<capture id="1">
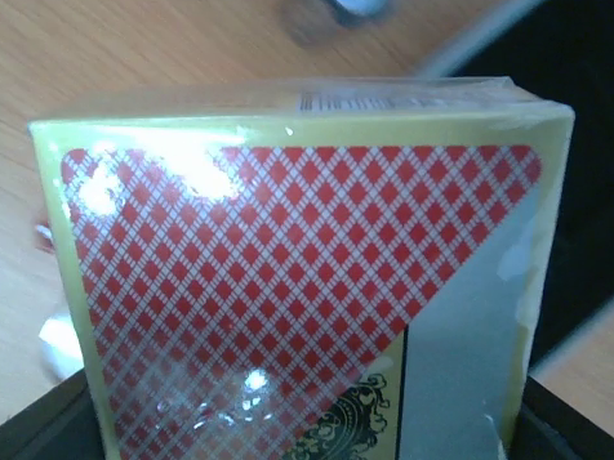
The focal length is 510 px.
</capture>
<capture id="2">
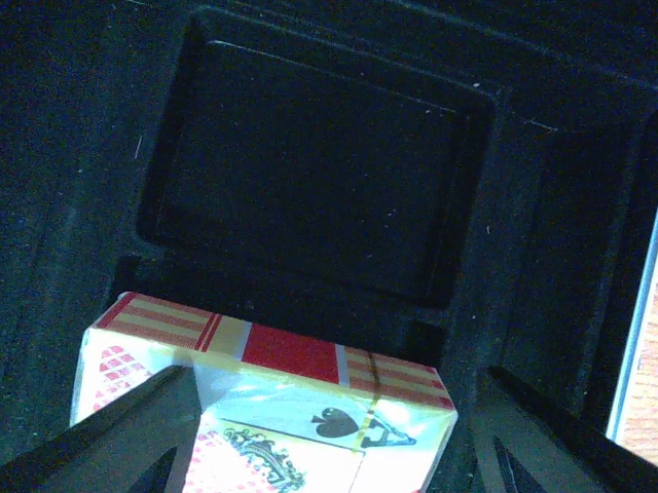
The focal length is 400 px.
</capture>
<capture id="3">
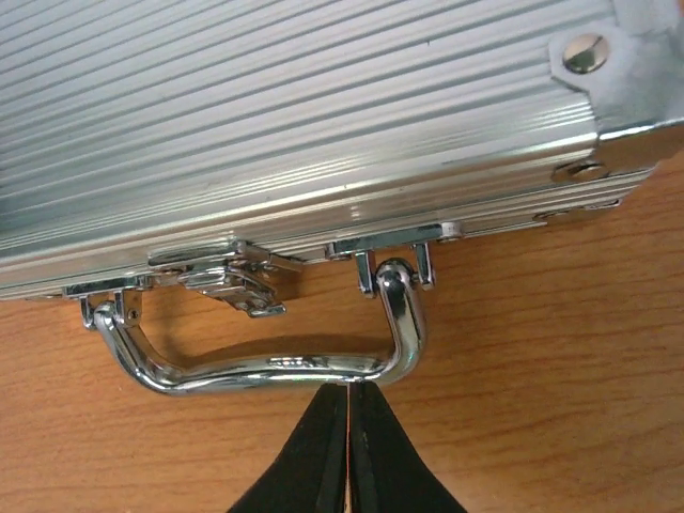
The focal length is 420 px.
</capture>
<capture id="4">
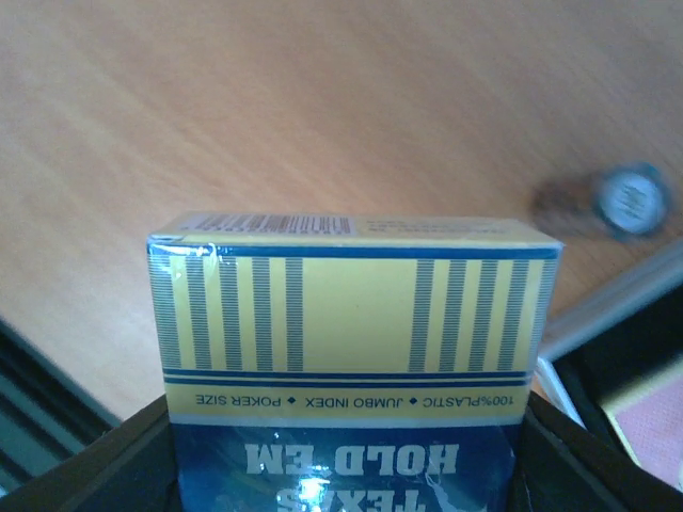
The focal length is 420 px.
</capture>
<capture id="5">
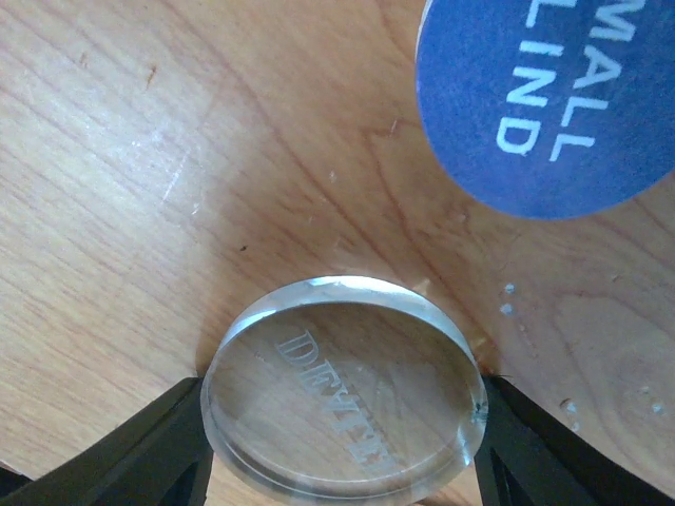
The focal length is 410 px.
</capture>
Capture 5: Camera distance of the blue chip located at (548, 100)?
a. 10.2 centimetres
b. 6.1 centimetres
b. 6.1 centimetres
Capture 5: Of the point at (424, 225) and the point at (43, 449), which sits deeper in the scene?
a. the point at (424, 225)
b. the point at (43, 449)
b. the point at (43, 449)
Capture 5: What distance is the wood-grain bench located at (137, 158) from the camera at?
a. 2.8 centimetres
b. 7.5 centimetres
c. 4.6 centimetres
b. 7.5 centimetres
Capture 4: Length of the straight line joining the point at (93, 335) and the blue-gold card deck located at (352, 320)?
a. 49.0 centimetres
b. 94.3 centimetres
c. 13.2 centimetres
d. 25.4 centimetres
d. 25.4 centimetres
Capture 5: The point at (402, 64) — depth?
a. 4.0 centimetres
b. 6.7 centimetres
b. 6.7 centimetres
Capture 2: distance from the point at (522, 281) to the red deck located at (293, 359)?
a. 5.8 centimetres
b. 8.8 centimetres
b. 8.8 centimetres
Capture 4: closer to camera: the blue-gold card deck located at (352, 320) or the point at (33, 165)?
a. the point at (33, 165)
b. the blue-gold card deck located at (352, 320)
b. the blue-gold card deck located at (352, 320)
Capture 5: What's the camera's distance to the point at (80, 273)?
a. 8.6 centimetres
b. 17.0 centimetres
a. 8.6 centimetres
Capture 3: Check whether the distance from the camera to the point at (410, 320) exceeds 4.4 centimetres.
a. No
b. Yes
b. Yes
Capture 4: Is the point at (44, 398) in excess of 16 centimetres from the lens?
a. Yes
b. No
a. Yes
